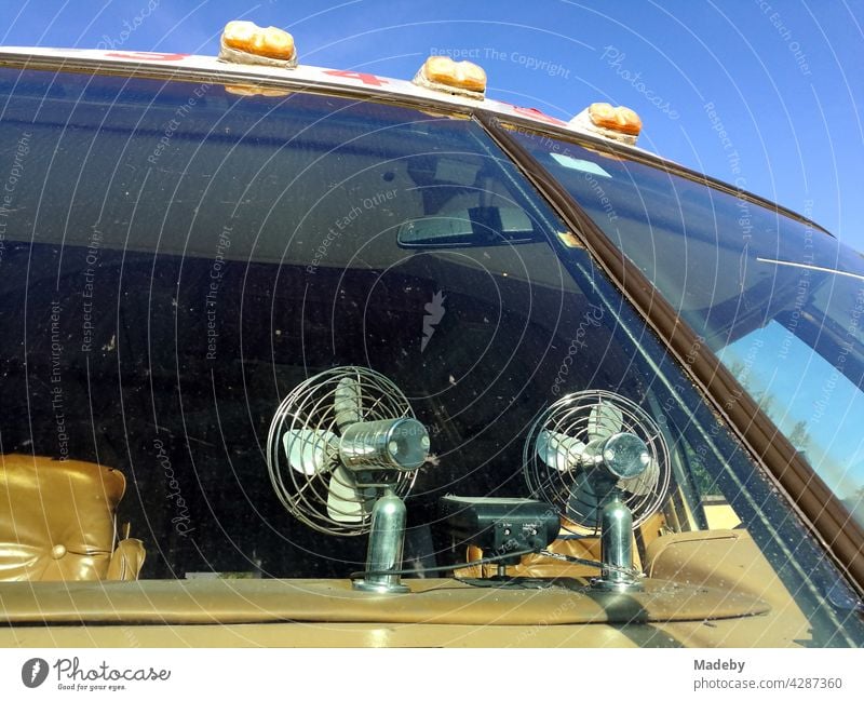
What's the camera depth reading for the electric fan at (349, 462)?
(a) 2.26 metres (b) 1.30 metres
b
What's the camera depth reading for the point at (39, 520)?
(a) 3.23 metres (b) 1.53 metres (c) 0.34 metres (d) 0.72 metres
b
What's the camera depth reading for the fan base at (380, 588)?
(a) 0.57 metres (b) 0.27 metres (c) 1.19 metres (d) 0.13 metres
c
